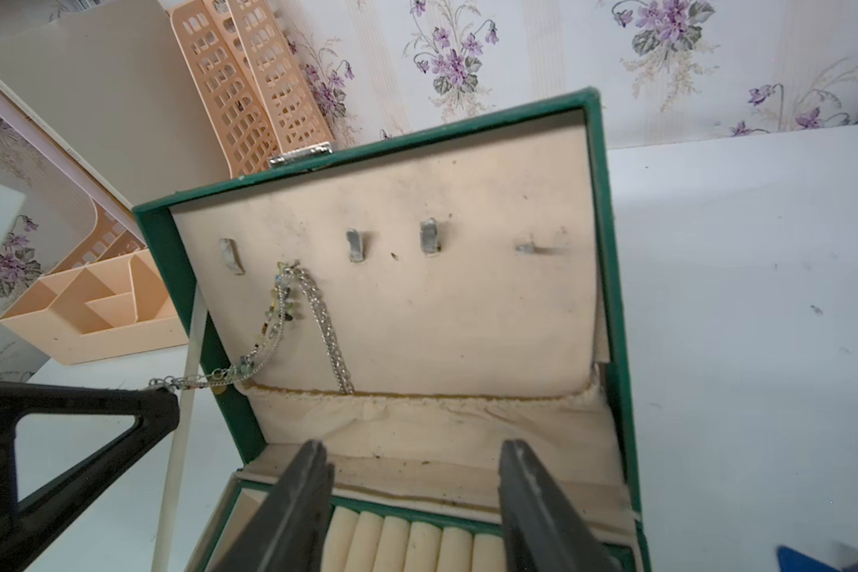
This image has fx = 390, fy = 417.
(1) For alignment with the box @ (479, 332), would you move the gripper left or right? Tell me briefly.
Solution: Right, I think.
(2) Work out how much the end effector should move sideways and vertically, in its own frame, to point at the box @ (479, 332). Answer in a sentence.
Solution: Move the gripper 1.3 inches to the right and 1.3 inches down.
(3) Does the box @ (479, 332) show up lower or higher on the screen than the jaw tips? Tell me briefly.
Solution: The box @ (479, 332) is higher in the image.
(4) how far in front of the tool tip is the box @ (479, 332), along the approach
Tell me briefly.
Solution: 3.4 inches or so.
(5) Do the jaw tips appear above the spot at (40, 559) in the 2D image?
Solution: Yes.
